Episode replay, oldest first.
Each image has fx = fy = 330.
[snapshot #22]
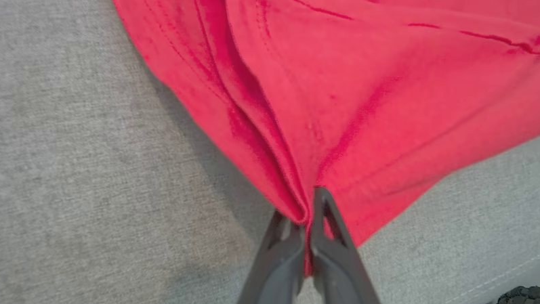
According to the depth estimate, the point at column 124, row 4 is 15.7 centimetres from the camera.
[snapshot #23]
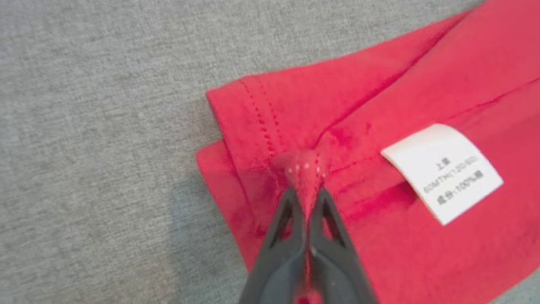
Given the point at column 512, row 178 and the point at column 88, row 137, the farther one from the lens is the point at column 512, row 178.
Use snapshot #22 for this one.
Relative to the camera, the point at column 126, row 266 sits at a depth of 13.6 centimetres.
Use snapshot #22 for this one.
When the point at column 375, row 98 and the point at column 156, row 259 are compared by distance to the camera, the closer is the point at column 156, row 259.
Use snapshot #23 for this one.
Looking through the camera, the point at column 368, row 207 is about 12.9 centimetres away.
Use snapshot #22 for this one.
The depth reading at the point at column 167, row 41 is 15.2 centimetres.
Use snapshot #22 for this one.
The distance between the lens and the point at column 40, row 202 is 13.5 centimetres.
